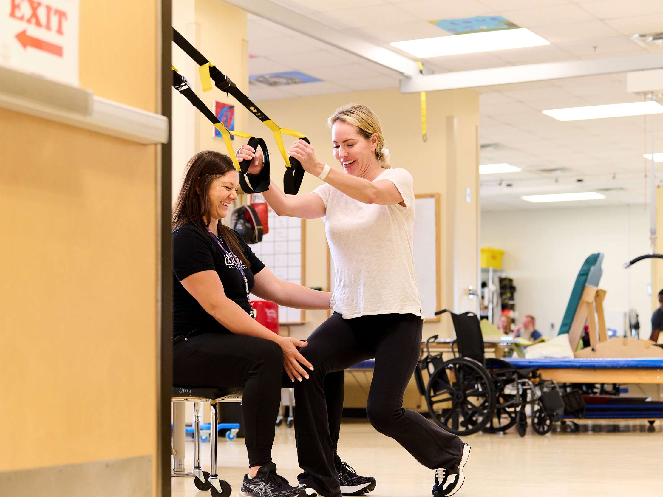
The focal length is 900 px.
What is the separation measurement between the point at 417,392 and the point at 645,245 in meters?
11.6

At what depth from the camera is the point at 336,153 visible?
3383 millimetres

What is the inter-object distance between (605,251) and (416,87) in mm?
12538

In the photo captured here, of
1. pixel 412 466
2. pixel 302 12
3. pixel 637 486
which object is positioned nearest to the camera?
pixel 637 486

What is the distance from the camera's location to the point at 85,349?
1802mm

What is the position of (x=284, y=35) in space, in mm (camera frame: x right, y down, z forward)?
(-397, -1801, 7600)

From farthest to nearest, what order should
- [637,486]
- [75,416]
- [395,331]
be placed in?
[637,486], [395,331], [75,416]

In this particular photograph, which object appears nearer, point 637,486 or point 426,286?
point 637,486

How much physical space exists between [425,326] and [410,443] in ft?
19.8

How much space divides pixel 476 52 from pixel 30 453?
701 cm

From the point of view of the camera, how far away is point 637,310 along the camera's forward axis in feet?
61.8

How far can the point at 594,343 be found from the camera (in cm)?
813

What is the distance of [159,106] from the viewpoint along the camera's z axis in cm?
200

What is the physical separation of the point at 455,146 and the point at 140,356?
7.42 m

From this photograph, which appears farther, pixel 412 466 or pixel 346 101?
pixel 346 101

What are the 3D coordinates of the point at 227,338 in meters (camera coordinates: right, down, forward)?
(-0.35, 0.30, 3.01)

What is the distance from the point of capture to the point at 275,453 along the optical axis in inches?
216

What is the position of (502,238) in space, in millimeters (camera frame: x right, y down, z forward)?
(3898, -230, 20419)

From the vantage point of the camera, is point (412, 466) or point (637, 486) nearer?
point (637, 486)

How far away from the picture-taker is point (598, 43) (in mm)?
7818

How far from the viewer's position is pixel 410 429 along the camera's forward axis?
3157 millimetres

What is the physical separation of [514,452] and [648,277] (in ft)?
47.6

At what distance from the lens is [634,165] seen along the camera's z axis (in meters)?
13.9
